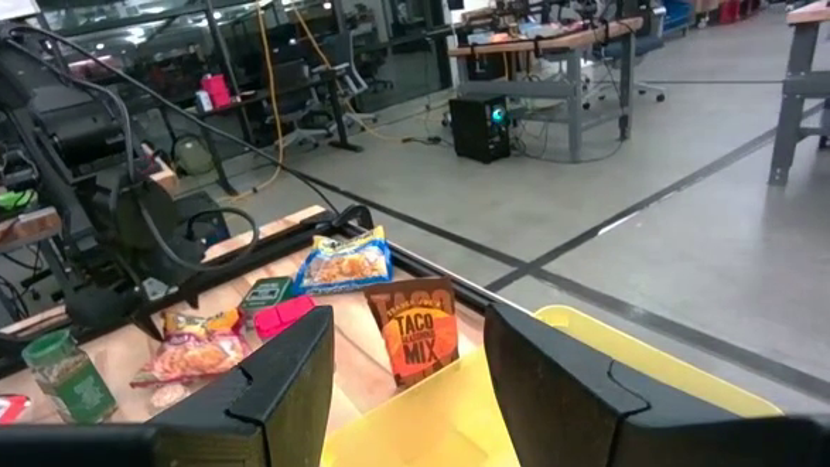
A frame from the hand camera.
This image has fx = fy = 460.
how far forward along the approach axis is the packet @ <413, 310> relative to the finger tips
[inches] Answer in JSON. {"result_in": 10.8}
